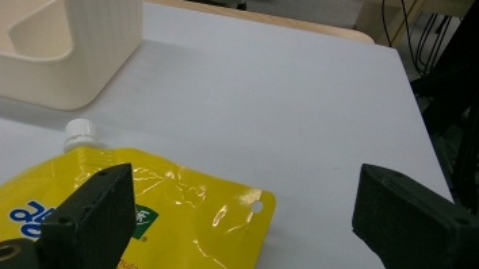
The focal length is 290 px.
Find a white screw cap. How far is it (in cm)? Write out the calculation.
Location: (80, 129)
Opposite edges: (65, 136), (95, 132)
Apparent size = sqrt((95 - 65)^2 + (136 - 132)^2) = 30 px
Real size ≈ 1.8 cm
Depth = focal length * real size / apparent size = 290 * 1.8 / 30 = 17.4 cm
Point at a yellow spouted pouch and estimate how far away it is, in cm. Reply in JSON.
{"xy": [203, 215], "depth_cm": 16.0}
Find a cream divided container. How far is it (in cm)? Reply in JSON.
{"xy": [34, 50], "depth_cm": 19.3}
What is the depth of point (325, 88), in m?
0.27
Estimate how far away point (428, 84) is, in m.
1.02
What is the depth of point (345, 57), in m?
0.31
